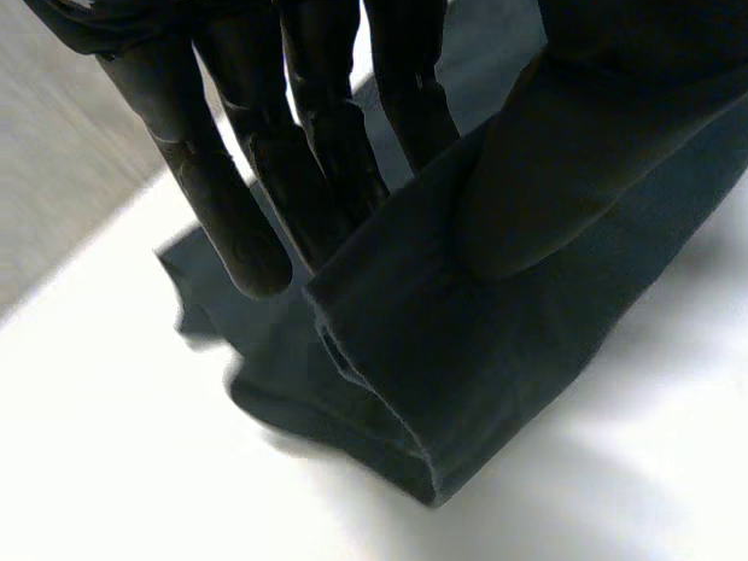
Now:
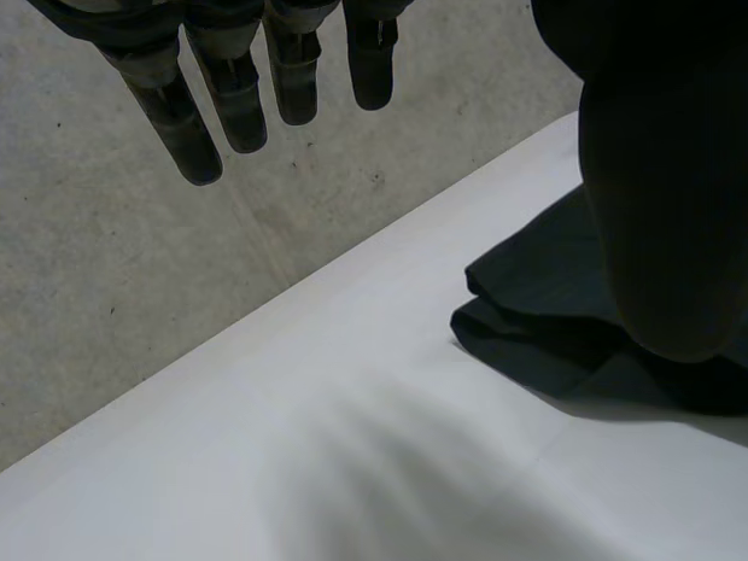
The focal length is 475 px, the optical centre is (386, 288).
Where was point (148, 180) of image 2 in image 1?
out of view
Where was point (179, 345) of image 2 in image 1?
[49, 259]
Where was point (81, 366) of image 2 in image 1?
out of view
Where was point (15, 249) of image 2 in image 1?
out of view
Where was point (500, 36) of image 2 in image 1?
out of view
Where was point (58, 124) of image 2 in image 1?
out of view
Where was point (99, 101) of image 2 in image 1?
out of view
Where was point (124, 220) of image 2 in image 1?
out of view
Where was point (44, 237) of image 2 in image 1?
out of view
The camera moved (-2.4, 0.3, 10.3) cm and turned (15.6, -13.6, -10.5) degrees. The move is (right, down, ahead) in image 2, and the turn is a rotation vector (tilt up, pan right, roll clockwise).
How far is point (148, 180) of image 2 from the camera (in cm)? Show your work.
Same point in image 1: out of view, so can't triangulate
Estimated depth ≈ 60.6 cm
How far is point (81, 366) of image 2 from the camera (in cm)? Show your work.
Same point in image 1: out of view, so can't triangulate
Estimated depth ≈ 59.2 cm
